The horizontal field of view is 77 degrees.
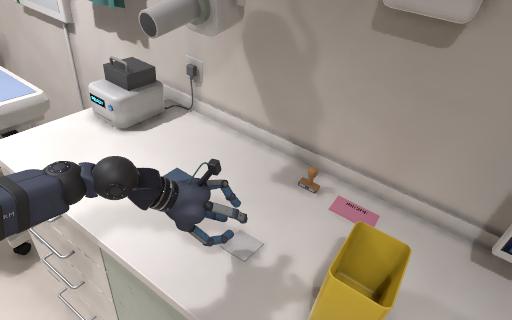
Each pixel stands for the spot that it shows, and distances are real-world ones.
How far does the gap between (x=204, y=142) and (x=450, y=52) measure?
0.741m

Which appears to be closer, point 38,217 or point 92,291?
point 38,217

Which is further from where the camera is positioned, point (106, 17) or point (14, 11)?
point (14, 11)

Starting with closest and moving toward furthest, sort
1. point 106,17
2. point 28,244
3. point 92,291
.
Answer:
point 92,291
point 106,17
point 28,244

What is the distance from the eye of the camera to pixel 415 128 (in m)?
0.841

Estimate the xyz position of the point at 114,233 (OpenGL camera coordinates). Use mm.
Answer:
(-331, -172, -755)

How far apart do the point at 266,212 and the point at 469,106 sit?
21.69 inches

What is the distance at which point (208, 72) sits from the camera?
1.159 m

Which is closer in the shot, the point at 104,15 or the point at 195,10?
the point at 195,10

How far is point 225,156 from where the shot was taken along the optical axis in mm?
1051

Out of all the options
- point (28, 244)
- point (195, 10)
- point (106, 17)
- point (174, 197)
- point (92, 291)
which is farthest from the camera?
point (28, 244)

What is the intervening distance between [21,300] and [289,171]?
1.421 m

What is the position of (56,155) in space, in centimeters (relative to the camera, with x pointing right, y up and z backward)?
(-58.9, 1.3, -95.3)

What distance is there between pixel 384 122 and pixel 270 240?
1.453 feet

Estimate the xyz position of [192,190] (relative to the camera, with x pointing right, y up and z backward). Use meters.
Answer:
(-0.113, -0.054, -0.576)

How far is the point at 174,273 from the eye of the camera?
69.1 cm

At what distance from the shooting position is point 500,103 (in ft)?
2.345

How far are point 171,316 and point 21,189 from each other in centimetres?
47.0

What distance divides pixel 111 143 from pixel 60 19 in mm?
845

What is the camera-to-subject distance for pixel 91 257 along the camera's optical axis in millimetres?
892

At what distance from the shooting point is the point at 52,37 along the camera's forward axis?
65.02 inches

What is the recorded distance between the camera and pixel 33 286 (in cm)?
155.5

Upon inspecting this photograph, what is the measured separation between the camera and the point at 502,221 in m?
0.821
